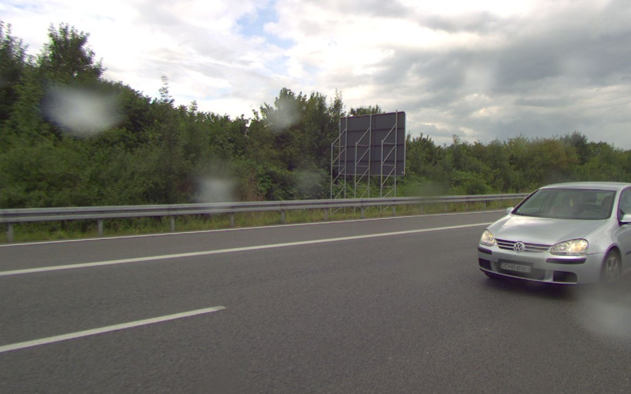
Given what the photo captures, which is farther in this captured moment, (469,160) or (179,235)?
(469,160)

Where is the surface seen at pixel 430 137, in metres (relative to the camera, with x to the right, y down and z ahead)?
(12.15, -6.00, 48.74)

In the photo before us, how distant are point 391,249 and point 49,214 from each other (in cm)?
860

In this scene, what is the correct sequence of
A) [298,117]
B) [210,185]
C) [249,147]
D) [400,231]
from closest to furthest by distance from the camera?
1. [400,231]
2. [210,185]
3. [249,147]
4. [298,117]

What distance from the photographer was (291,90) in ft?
160

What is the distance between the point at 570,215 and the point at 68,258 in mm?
8374

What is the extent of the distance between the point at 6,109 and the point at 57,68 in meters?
6.13

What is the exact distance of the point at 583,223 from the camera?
6199 millimetres

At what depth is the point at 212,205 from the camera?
14.9m

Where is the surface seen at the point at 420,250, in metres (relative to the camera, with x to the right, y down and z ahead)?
(2.21, 1.08, 9.82)

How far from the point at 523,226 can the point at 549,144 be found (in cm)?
5548

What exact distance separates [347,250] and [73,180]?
10557 mm

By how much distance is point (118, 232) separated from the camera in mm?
14012

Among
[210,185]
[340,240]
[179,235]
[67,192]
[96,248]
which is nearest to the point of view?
[96,248]

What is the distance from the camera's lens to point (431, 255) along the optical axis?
9.25 metres

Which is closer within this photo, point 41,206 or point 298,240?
point 298,240

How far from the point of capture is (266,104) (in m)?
46.7

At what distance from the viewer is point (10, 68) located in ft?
76.8

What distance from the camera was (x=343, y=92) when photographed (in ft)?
121

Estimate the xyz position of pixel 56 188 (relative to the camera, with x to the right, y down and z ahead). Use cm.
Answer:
(-805, -26, 1490)

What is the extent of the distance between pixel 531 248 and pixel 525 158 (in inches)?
2195

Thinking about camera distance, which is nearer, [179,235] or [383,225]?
[179,235]

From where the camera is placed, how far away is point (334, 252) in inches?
374
